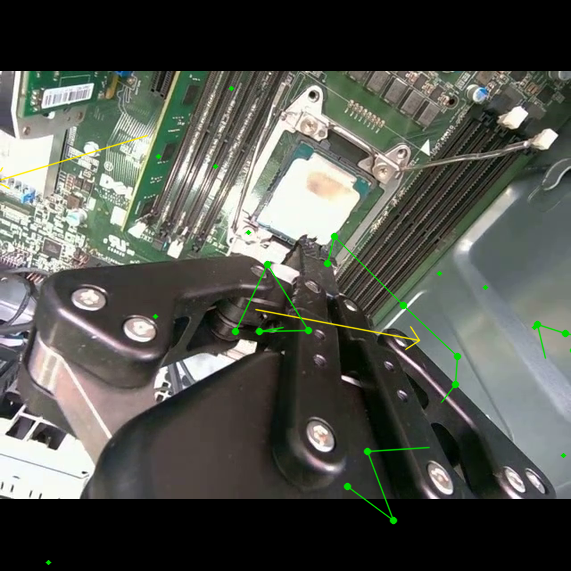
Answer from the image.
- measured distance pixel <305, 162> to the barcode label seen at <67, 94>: 0.109 m.
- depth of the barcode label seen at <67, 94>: 0.138 m.
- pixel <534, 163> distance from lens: 0.187 m.
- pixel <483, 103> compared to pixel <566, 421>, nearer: Pixel <566, 421>.
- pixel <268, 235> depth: 0.215 m.
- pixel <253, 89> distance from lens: 0.174 m.
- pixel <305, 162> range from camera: 0.187 m.
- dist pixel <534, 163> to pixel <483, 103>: 0.046 m.
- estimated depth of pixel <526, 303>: 0.161 m.
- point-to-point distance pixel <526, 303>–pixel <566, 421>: 0.055 m.
